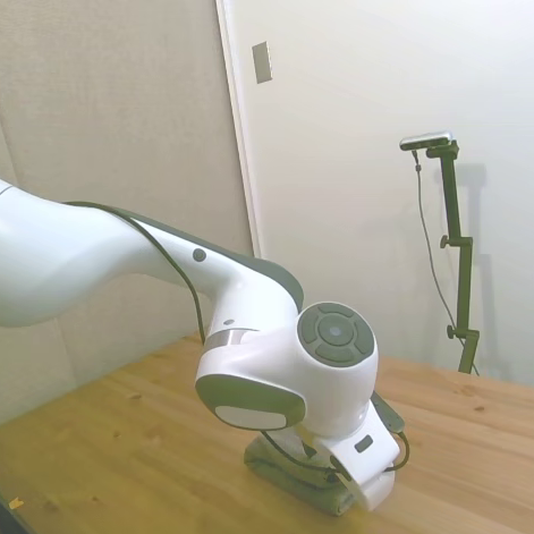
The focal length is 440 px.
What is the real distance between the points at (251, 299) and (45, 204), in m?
0.206
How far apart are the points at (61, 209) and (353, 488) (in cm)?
43.5
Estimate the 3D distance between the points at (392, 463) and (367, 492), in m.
0.042
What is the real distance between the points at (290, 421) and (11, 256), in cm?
27.5
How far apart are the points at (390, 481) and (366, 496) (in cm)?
3.4
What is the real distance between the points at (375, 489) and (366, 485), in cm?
1.3
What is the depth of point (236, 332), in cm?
43.3
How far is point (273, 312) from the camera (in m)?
0.456
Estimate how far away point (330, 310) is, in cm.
40.9
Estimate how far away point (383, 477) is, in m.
0.484
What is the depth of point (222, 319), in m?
0.455
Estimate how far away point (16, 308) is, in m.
0.335
